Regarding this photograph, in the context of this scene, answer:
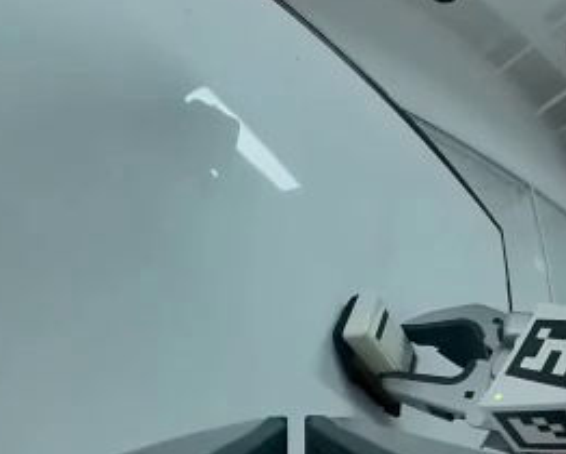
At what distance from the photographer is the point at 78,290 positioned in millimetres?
160

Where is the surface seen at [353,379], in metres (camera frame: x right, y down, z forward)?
(0.064, 0.139, 0.273)

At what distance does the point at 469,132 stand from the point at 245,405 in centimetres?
168.7

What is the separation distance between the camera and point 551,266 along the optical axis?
1.384 meters

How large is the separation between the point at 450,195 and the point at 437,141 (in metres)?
0.924

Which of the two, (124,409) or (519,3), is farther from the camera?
(519,3)

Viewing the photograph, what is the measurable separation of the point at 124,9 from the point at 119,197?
0.535ft

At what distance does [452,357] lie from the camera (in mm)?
286

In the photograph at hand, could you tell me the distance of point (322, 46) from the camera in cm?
40.5

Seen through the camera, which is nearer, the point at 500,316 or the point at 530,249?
the point at 500,316

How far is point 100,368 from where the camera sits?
6.07 inches

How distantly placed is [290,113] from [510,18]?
232.7 cm

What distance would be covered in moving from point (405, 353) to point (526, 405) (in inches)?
5.64

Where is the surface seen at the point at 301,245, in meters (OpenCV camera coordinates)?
(0.016, 0.016, 0.277)

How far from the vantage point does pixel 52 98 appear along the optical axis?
0.581 feet

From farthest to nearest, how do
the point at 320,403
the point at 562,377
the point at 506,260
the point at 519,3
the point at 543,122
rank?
the point at 543,122, the point at 519,3, the point at 506,260, the point at 320,403, the point at 562,377

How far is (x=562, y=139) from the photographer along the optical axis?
2144 millimetres

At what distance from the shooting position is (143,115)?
21.6cm

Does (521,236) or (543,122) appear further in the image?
(543,122)

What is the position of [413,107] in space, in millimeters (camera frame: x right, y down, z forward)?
(566, -536, 1350)

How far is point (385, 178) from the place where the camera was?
408 millimetres

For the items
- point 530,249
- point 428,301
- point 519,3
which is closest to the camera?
point 428,301

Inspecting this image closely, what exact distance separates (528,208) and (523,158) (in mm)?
364
